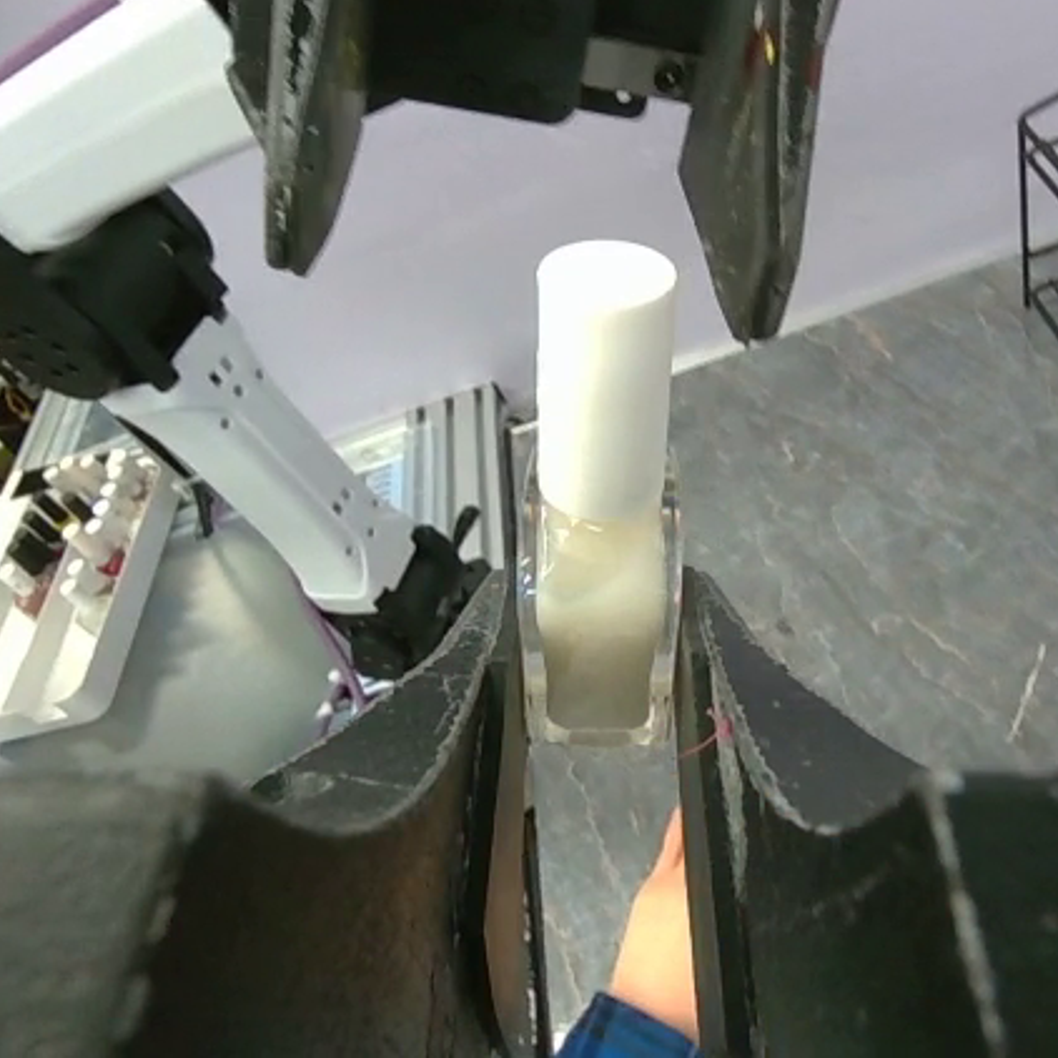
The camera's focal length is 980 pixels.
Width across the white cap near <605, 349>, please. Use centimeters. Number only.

1.5

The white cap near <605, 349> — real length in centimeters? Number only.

3.3

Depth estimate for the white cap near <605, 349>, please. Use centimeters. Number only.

10.6

